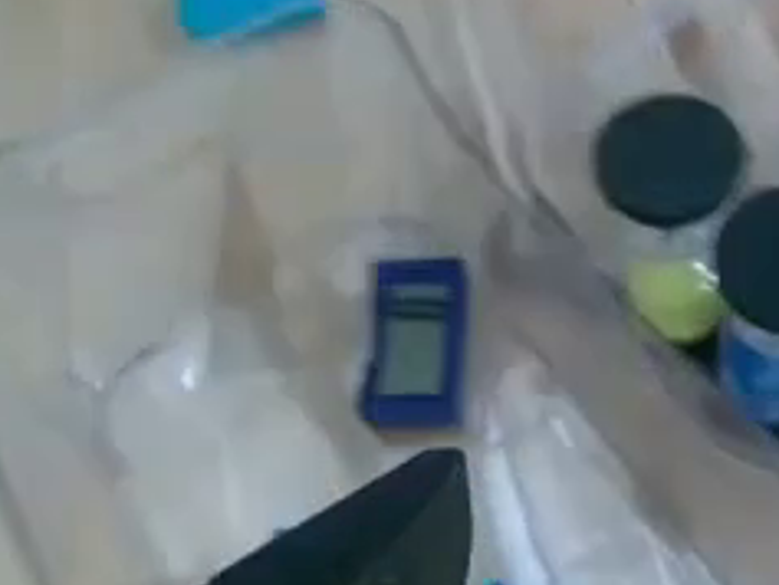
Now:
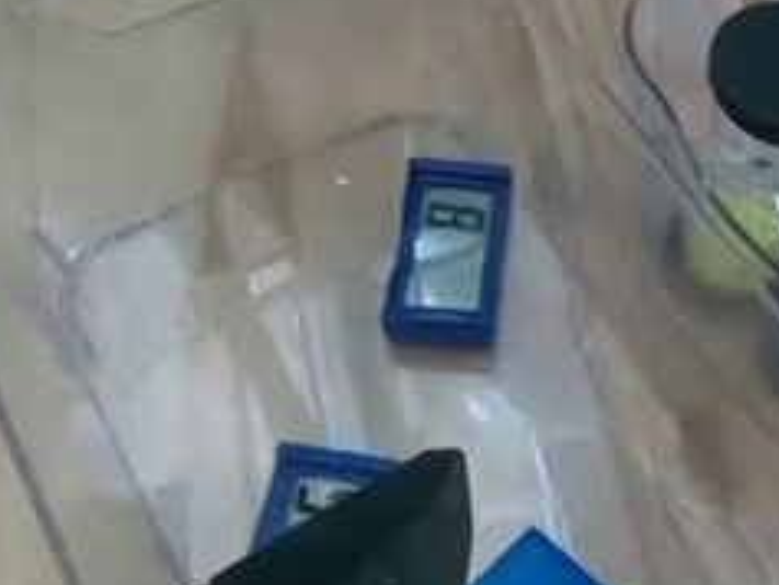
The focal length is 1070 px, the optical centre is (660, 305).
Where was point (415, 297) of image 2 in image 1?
[387, 386]
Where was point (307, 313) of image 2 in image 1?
[297, 410]
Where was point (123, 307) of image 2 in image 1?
[145, 423]
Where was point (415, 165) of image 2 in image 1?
[379, 267]
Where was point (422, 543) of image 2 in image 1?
on the gripper
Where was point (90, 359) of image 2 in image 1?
[120, 473]
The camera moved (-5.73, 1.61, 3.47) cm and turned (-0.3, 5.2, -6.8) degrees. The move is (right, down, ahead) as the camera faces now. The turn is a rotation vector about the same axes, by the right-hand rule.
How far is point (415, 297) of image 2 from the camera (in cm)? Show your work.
Match in image 1: (387, 386)
Lens distortion: small
Without the rotation = (387, 386) rotated by (0.3, -5.2, 6.8) degrees = (273, 343)
Parallax in x = 273 − 415 = -142 px
Pixels from centre = 273 − 660 = -387 px
Depth = (focal length × move right − pixels from centre × move ahead) ÷ parallax = (1070 × (-5.73) − (-387) × 3.47) ÷ (-142) = (-6131.1 − (-1342.89)) ÷ (-142) = -4788.21 ÷ (-142) = 33.7 cm
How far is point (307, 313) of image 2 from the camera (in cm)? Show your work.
Match in image 1: (297, 410)
Lens distortion: small
Without the rotation = (297, 410) rotated by (0.3, -5.2, 6.8) degrees = (175, 357)
Parallax in x = 175 − 307 = -132 px
Pixels from centre = 175 − 660 = -485 px
Depth = (focal length × move right − pixels from centre × move ahead) ÷ parallax = (1070 × (-5.73) − (-485) × 3.47) ÷ (-132) = (-6131.1 − (-1682.95)) ÷ (-132) = -4448.15 ÷ (-132) = 33.7 cm
